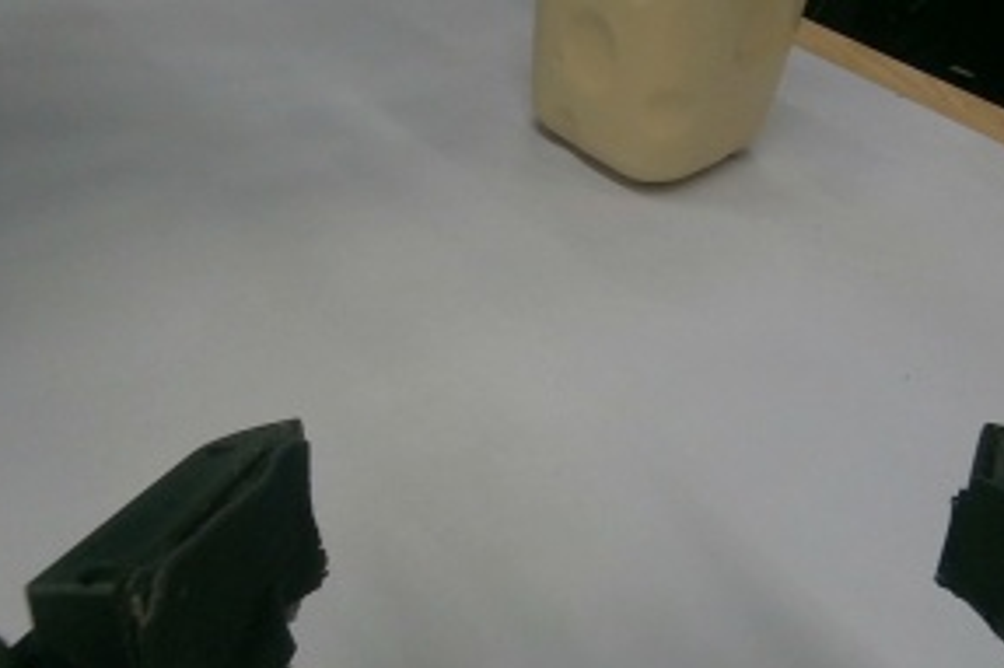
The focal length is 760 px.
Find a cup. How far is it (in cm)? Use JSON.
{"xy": [662, 68], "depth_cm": 26.6}
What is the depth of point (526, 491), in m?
0.203
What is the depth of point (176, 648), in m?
0.065
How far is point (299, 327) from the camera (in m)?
0.236
